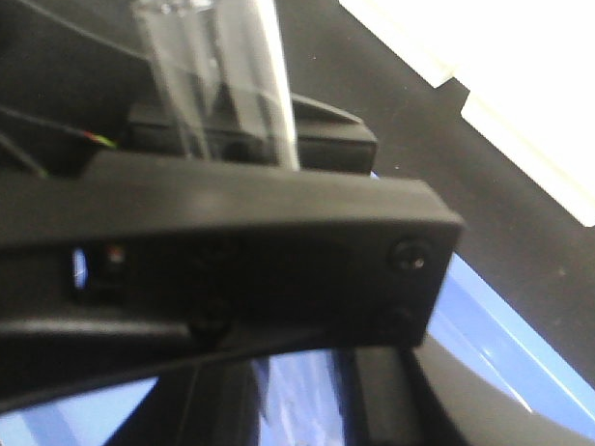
closer one? the surface at (x=335, y=196) / the surface at (x=575, y=240) Answer: The surface at (x=335, y=196)
Depth to the surface at (x=412, y=10), please. Answer: 37.5 centimeters
Tell me the distance from the viewpoint to the surface at (x=218, y=84). Answer: 7.9 centimeters
From where this photo was taken, how far away is the surface at (x=206, y=178)? Answer: 6.4 centimeters
What is the distance between the camera and the surface at (x=51, y=50)? Answer: 7.4 centimeters
I want to know how far the surface at (x=228, y=407) is from the camera. Answer: 8.0 centimeters
